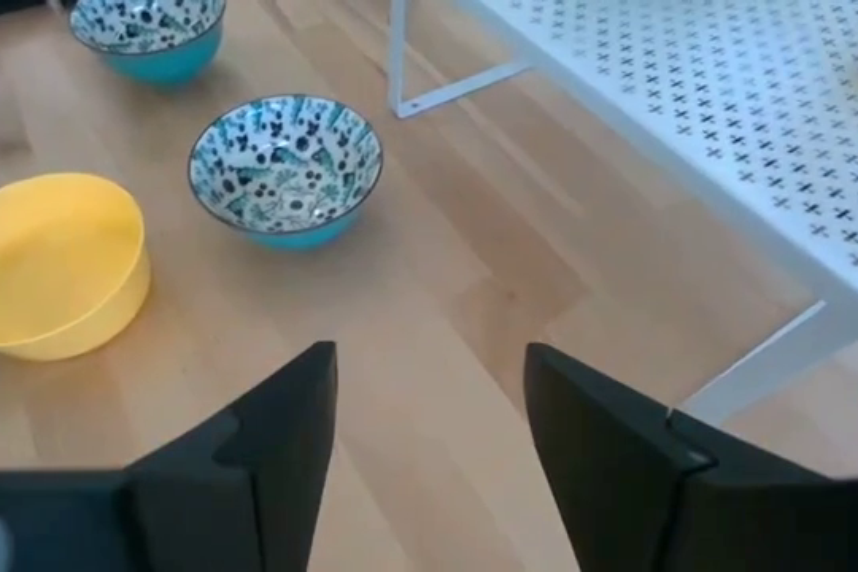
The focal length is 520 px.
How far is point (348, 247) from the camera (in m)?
0.38
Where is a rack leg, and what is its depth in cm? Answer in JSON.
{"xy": [745, 374], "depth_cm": 24.1}
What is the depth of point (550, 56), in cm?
27.7
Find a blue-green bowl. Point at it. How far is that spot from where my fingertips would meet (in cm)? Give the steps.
Where the fingertips would meet: at (438, 375), depth ≈ 10.9 cm
Blue-green bowl: at (286, 167), depth ≈ 37.2 cm
Forward = object depth - fingertip depth = 37.2 - 10.9 = 26.3 cm
Right of the fingertips ≈ -8.3 cm
Down from the fingertips ≈ -10.5 cm
Distance = √(forward² + right² + down²) = √(26.3² + (-8.3)² + (-10.5)²) = 29.5 cm
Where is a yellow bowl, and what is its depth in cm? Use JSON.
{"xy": [34, 261], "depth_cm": 34.7}
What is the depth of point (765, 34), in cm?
29.2
